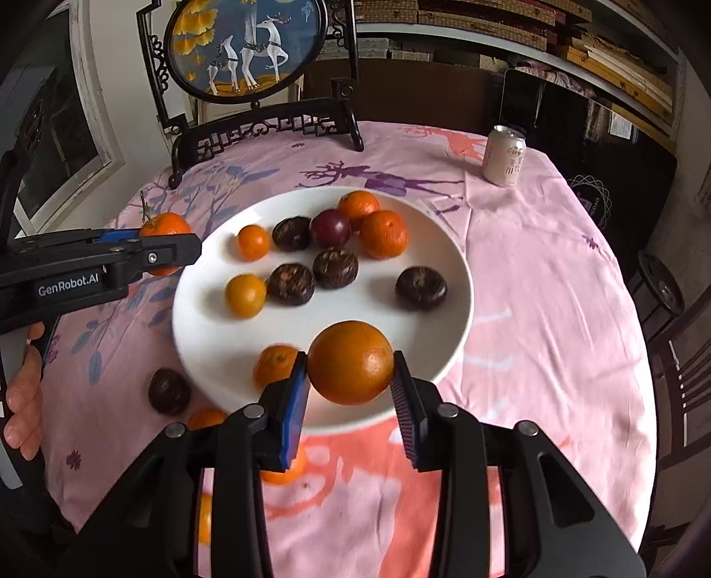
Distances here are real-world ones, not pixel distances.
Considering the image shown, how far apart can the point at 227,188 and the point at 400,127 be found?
397 mm

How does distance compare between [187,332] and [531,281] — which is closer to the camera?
[187,332]

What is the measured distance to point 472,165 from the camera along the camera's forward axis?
0.407 m

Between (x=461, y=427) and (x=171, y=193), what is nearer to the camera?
(x=461, y=427)

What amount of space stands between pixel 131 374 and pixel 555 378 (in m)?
0.385

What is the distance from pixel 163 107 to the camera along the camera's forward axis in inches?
13.94

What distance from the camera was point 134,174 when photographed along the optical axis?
94.2 cm

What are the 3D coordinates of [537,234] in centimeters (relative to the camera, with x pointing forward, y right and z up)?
(28.0, 23.3, 6.9)

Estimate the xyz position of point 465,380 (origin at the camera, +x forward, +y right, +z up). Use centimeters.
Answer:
(18.6, 8.6, -6.8)

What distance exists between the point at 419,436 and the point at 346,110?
1.715ft

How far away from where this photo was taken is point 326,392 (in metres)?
0.102

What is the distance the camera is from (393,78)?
84.3cm

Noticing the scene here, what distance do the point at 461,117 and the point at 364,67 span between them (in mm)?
445

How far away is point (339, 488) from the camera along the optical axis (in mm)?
144

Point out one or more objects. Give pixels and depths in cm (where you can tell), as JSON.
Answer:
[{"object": "smooth orange", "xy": [351, 363], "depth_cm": 9.9}, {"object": "tangerine", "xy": [165, 225], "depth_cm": 13.0}, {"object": "framed deer screen", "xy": [249, 49]}, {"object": "drink can", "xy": [505, 156], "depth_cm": 32.6}]

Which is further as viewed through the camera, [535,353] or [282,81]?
[282,81]

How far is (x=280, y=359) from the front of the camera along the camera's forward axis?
15.9 centimetres

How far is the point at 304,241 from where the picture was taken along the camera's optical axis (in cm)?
26.3
